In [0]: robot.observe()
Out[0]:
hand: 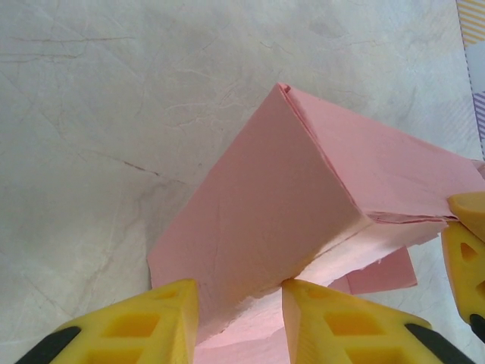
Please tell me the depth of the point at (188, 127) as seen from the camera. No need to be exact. Roughly 16 cm
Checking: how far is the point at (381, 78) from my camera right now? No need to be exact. Roughly 30 cm
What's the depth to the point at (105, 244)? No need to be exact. Roughly 13 cm
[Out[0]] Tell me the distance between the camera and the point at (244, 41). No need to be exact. Roughly 19 cm
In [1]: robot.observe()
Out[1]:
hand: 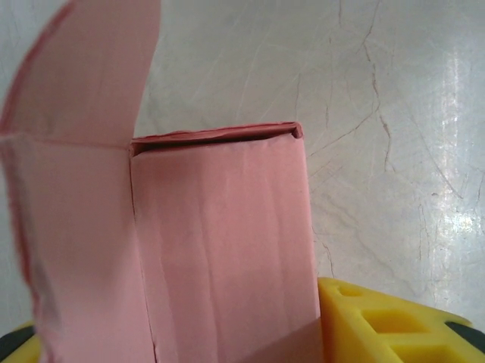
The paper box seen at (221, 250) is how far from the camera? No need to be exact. Roughly 7 cm
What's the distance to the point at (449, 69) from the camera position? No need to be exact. Roughly 15 cm
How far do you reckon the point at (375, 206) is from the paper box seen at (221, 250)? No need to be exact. Roughly 13 cm
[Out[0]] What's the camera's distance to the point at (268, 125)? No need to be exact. Roughly 8 cm
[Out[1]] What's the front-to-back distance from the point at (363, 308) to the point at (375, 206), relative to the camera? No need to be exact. Roughly 9 cm
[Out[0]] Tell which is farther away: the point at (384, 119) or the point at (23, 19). The point at (384, 119)
